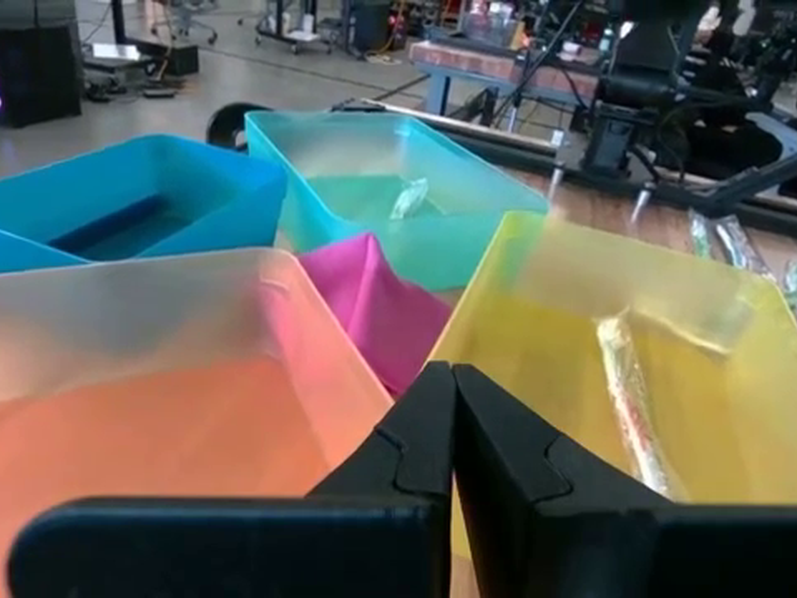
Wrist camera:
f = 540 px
A puck slides from the orange bin at column 151, row 376 horizontally toward the right border of the image. Will it go over the image's central vertical line?
A) no
B) yes
Answer:
B
Which side should I shove the yellow bin at column 759, row 442 from, right or left, so it slides out of the frame across the more distant side edge?
A) right
B) left
Answer:
A
